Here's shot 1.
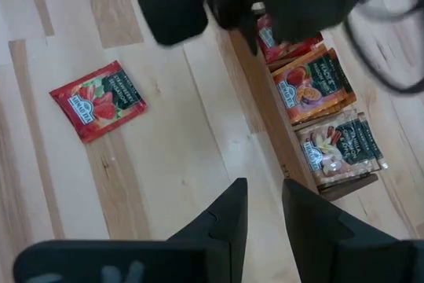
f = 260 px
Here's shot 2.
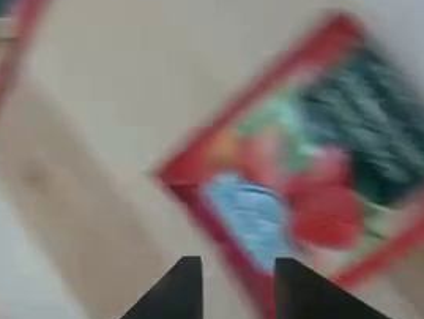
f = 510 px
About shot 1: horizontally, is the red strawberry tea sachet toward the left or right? left
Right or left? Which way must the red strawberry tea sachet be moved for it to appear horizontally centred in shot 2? left
